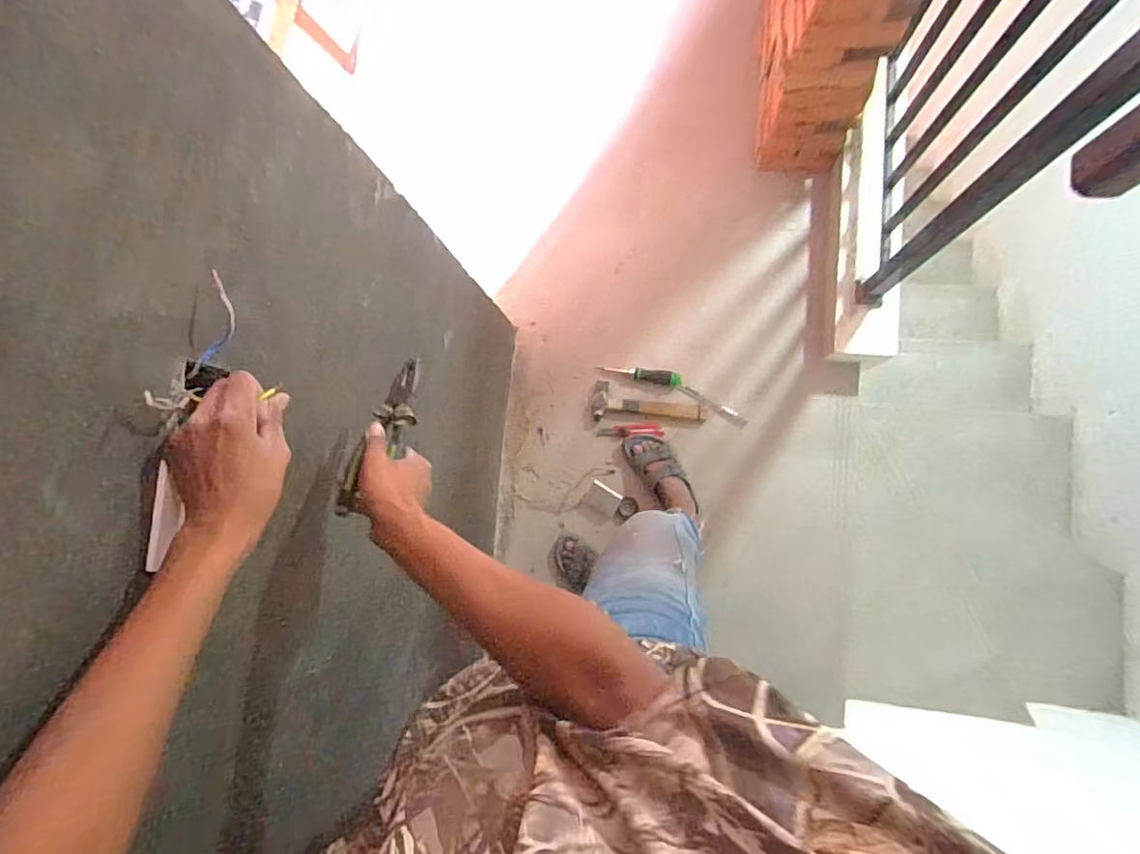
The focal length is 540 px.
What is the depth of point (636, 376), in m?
1.456
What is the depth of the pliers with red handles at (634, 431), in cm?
146.6
